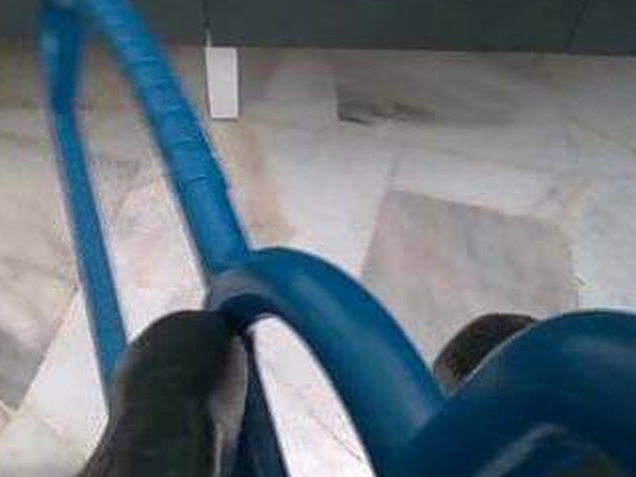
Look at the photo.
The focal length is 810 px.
Depth comparison of pixel [171, 360] and pixel [175, 126]: the farther is pixel [175, 126].
Depth comparison of pixel [521, 179] and pixel [452, 358]: the farther is pixel [521, 179].
Depth comparison of pixel [271, 309] and pixel [420, 271]: the farther is pixel [420, 271].
